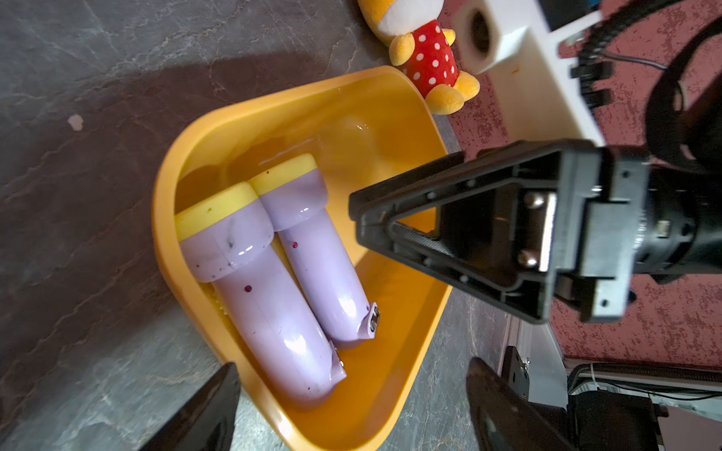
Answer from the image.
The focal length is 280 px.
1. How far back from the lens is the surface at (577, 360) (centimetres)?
~64.7cm.
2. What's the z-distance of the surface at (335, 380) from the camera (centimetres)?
~15.8cm.
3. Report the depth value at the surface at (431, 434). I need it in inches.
~10.7in.
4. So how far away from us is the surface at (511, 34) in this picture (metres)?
~0.121m.
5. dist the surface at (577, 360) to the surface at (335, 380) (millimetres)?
~727mm.
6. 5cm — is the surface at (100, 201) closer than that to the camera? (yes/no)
No.
